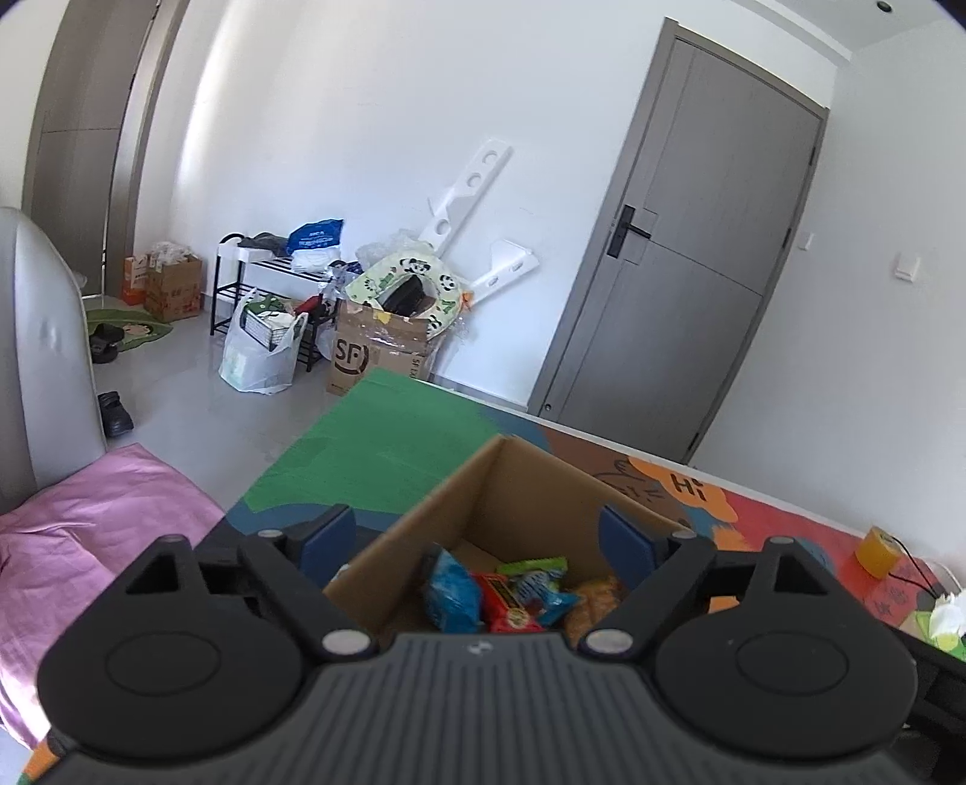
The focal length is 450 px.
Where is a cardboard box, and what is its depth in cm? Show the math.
Location: (370, 339)
Endpoints: (332, 346), (429, 360)
Span in pixels = √((429 − 332)² + (360 − 346)²) = 98 px
True span ≈ 39.7 cm
Distance from the camera = focal length × true span / span in pixels = 450 × 39.7 / 98 = 182.3 cm
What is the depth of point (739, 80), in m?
1.303
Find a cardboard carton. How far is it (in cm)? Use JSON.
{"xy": [172, 295], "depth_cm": 187.0}
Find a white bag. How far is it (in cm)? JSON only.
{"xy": [253, 369], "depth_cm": 159.8}
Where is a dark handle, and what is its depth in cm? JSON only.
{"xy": [625, 224], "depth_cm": 167.6}
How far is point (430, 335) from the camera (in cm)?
166.2
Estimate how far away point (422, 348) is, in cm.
167.9
